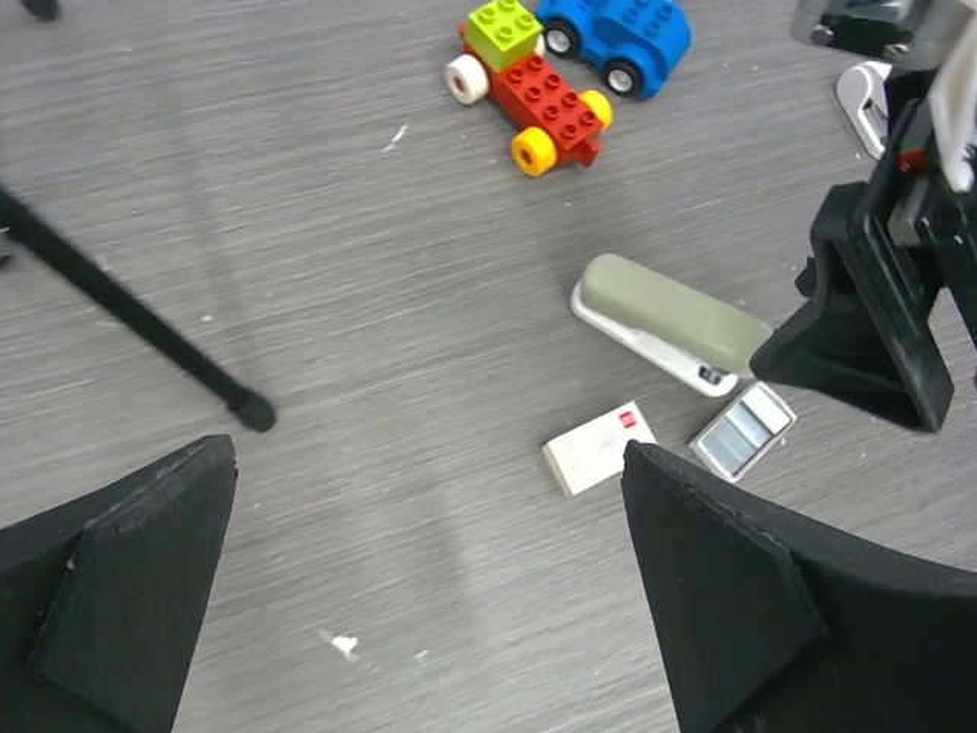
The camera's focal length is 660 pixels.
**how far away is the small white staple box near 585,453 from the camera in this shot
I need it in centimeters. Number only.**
35.2

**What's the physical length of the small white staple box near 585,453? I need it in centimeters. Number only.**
5.8

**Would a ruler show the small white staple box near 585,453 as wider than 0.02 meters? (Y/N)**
Y

